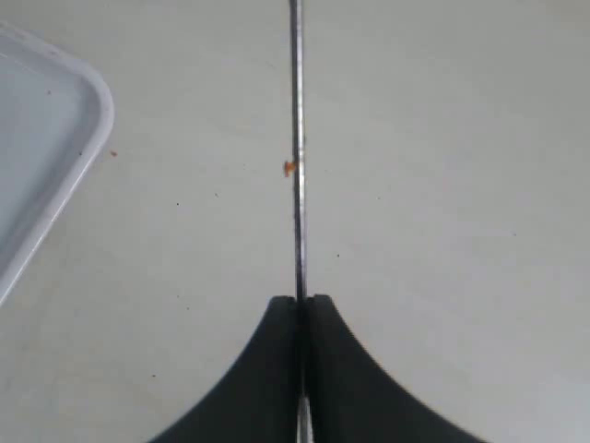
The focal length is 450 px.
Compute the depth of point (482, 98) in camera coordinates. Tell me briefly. From the viewpoint of this photo, point (482, 98) is 271 millimeters away.
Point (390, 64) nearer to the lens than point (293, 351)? No.
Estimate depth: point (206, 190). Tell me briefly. The distance between the lens and point (206, 190) is 239 millimeters.
